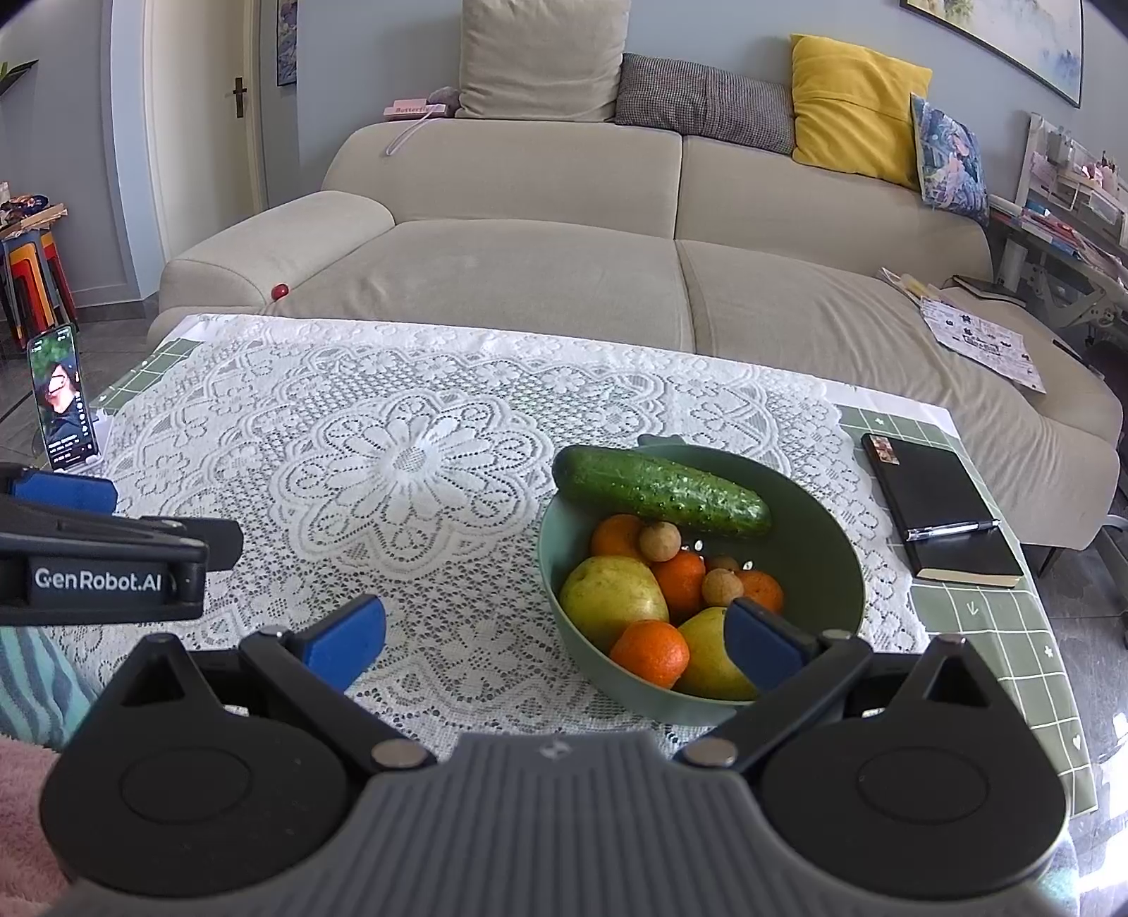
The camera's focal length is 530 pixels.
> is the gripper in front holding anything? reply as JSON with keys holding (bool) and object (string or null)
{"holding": false, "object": null}
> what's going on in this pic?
An open gripper is over a table with a lace cloth, a green bowl of fruit and a cucumber, and a black notebook with a pen, with a beige sofa behind it.
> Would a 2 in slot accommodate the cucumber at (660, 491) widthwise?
yes
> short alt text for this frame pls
Gripper facing a produce bowl on a lace-covered table
